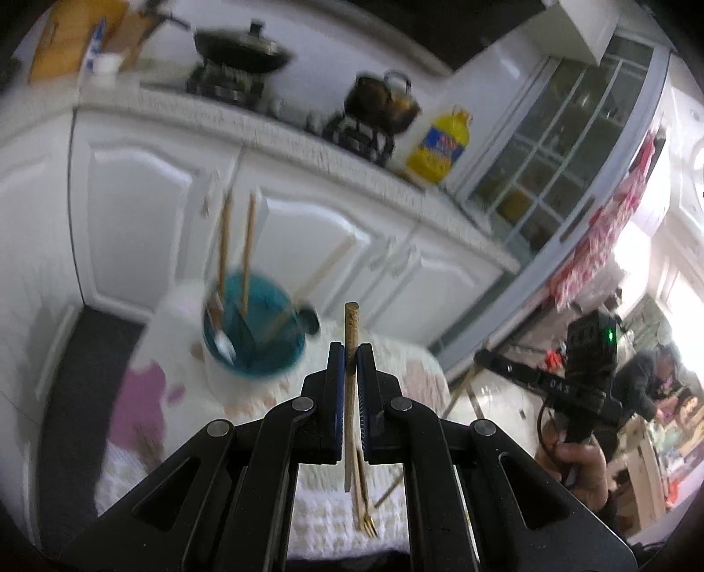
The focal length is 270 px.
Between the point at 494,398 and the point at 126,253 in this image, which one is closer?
the point at 126,253

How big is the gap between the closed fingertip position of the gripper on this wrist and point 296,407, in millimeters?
57

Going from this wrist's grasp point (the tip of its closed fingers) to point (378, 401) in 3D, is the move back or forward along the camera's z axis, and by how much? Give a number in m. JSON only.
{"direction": "back", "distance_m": 0.049}

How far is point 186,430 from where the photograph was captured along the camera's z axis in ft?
0.821

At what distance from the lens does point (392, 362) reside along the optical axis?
0.526 m

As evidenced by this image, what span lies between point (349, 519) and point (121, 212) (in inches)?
29.23

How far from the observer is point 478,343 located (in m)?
0.928

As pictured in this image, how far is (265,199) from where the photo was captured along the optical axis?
53.4cm

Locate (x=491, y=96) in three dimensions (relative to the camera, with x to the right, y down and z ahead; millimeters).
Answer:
(647, -867, 874)

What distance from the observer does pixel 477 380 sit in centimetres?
152.5

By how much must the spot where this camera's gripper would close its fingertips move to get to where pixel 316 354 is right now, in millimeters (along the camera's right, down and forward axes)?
(-53, 77, 318)

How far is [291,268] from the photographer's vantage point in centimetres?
67.5

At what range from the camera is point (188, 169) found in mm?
443

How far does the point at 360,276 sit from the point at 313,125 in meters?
0.411

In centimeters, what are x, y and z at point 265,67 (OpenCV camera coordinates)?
(-22.1, -58.6, 52.1)

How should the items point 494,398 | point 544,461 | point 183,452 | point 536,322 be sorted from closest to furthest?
point 183,452, point 544,461, point 536,322, point 494,398

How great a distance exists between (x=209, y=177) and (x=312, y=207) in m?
0.233

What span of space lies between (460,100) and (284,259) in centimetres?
100.5

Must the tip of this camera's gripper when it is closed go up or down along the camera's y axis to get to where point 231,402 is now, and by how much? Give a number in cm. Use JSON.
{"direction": "down", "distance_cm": 10.9}

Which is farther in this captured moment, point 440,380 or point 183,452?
point 440,380

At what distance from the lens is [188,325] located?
35.6 cm

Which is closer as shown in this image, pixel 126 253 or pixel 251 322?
pixel 251 322

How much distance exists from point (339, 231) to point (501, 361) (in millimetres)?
478

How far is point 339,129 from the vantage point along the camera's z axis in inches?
28.22

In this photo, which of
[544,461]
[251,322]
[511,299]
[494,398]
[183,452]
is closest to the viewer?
[183,452]

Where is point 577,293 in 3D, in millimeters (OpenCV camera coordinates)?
(870, 20, 756)

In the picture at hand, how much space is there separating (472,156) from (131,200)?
133.6cm
